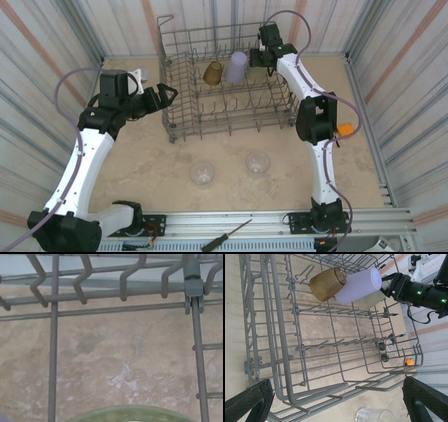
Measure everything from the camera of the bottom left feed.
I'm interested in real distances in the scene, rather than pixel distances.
distance from the point at x=179, y=287 to the point at x=216, y=373? Answer in a sentence.
Answer: The distance of the point at x=179, y=287 from the point at x=216, y=373 is about 6.5 centimeters.
distance from the point at x=36, y=362 to the point at x=5, y=338? Answer in a sentence.
Answer: The distance of the point at x=36, y=362 from the point at x=5, y=338 is about 3.3 centimeters.
distance from the point at x=42, y=291 to the point at x=60, y=362? Answer in a sentence.
Answer: The distance of the point at x=42, y=291 from the point at x=60, y=362 is about 5.9 centimeters.
What is the distance between the camera and the point at x=36, y=362? Answer in a sentence.
Answer: The z-distance from the camera to the point at x=36, y=362 is 25.3 centimeters.
Can you tell how far the point at x=42, y=291 is from the camera? Answer in a sentence.
Answer: The camera's distance to the point at x=42, y=291 comes out to 27.1 centimeters.
